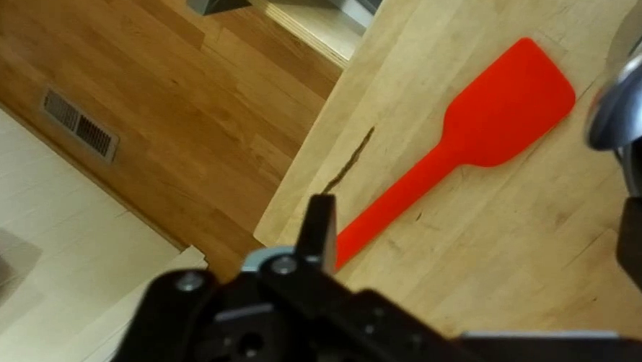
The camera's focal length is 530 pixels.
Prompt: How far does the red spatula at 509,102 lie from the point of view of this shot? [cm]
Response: About 32.1 cm.

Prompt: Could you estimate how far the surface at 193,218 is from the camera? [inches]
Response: About 73.0 in.

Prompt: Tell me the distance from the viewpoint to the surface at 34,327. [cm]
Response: About 153.2 cm.

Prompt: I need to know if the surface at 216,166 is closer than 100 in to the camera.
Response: Yes.

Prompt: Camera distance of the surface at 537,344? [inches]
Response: About 3.6 in.

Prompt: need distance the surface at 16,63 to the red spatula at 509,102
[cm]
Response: About 202.2 cm.

